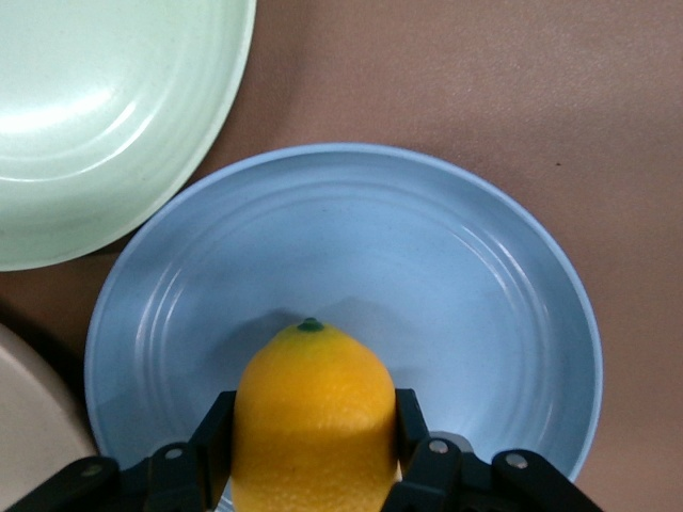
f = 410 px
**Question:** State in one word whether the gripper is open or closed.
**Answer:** Open

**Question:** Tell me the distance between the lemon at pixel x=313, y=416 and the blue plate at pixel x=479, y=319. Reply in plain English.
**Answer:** The real-world distance between the lemon at pixel x=313, y=416 and the blue plate at pixel x=479, y=319 is approximately 0.081 m.

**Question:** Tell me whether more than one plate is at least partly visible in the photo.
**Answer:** Yes, more than one

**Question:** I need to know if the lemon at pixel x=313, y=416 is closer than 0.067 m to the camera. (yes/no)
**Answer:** No

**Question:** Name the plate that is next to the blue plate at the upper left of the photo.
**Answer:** The pale green plate

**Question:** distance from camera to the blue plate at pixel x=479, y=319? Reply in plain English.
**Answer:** From where the picture was taken, the blue plate at pixel x=479, y=319 is about 0.166 m away.

